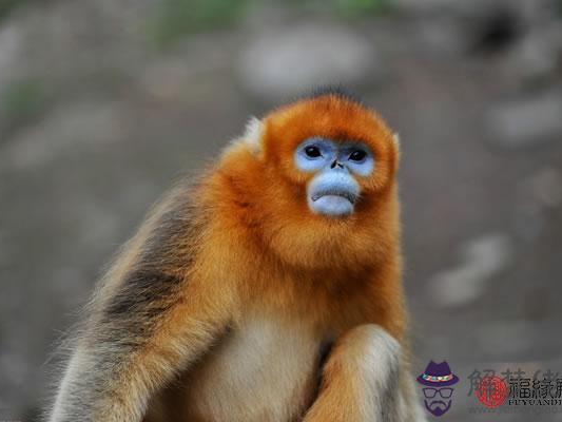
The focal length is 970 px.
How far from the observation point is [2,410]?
7088 mm

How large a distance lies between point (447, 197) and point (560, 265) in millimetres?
1964

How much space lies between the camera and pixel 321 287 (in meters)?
5.03

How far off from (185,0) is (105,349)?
1025 centimetres

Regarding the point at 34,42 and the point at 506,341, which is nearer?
the point at 506,341

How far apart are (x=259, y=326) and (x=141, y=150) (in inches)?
276

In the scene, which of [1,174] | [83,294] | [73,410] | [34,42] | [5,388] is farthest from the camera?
[34,42]

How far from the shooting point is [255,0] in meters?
14.1

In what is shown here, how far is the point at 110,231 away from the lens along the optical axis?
10.5 metres

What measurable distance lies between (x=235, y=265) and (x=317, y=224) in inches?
17.9

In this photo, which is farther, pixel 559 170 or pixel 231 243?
pixel 559 170

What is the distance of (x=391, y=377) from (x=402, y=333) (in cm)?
53

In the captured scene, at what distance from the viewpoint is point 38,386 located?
804 cm

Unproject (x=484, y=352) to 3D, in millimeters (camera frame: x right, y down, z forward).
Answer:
(1811, 1262, 8665)

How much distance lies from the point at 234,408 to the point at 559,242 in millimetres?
6139

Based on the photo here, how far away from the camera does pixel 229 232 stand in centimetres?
483

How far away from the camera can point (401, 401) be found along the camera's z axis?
5.29 m

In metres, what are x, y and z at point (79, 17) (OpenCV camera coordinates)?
(-2.99, -2.88, 14.44)

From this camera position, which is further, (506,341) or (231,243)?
(506,341)

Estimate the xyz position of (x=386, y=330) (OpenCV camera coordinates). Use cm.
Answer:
(58, 66, 537)

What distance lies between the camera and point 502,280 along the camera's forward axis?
9.91 metres

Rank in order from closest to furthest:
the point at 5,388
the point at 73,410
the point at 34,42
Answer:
the point at 73,410 < the point at 5,388 < the point at 34,42

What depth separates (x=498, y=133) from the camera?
12.1 meters
